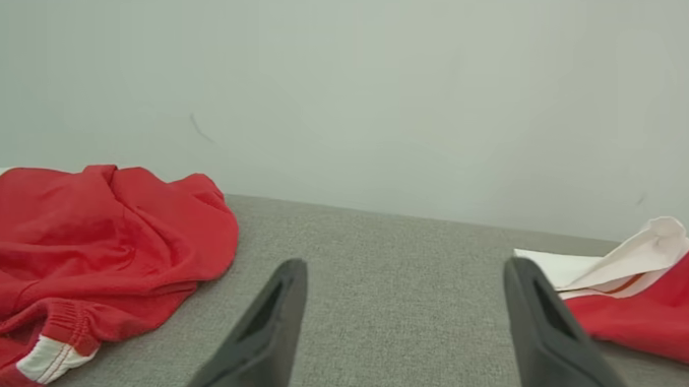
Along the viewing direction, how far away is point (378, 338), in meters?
approx. 0.285 meters
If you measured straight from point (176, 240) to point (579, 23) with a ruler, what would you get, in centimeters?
approx. 49.9 centimeters
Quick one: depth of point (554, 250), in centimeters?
approx. 41.9 centimeters
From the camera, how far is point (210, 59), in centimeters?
approx. 63.7 centimeters
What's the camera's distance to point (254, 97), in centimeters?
approx. 64.2 centimeters
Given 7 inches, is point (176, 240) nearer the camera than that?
no
